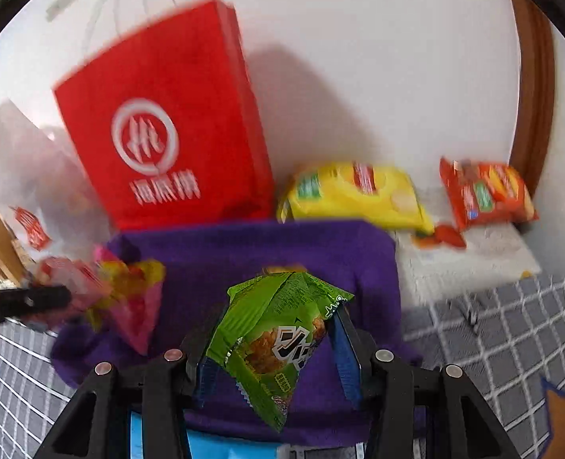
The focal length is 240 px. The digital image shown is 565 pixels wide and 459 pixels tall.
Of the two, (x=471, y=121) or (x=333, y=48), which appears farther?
(x=471, y=121)

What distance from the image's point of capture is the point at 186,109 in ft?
0.633

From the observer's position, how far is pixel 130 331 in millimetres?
185

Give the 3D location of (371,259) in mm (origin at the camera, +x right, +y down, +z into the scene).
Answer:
(83, 27, 216)

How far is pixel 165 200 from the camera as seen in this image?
10.33 inches

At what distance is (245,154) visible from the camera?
0.729ft

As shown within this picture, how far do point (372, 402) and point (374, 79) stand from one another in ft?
1.138

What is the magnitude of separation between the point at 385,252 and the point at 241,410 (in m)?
0.185

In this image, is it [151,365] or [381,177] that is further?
[381,177]

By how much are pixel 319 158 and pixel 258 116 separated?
0.114 m

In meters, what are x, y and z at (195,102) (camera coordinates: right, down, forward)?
(-0.076, -0.115, 0.188)

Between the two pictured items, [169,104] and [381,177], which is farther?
[381,177]

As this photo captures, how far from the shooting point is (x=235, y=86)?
178 mm

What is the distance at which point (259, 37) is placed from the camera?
0.795 ft

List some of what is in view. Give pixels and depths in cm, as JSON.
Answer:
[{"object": "green snack packet", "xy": [274, 333], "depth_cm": 8.5}]

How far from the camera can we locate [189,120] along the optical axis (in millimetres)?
201

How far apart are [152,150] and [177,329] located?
184 mm

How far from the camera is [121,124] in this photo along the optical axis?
20.0 centimetres
